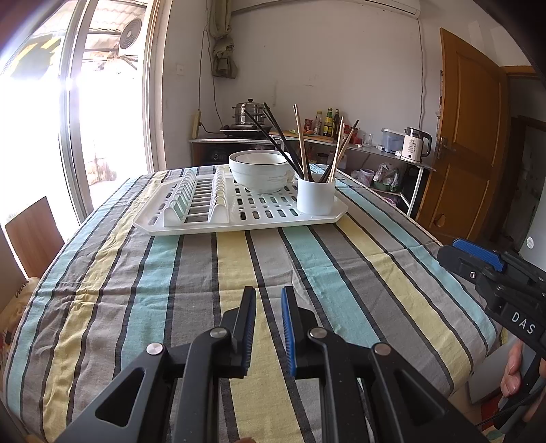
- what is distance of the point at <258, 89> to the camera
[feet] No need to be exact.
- 5ft.
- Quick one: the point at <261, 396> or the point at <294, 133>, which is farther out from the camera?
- The point at <294, 133>.
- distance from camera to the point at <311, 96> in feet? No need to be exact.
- 5ft.
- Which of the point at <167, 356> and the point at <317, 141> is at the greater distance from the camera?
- The point at <317, 141>.
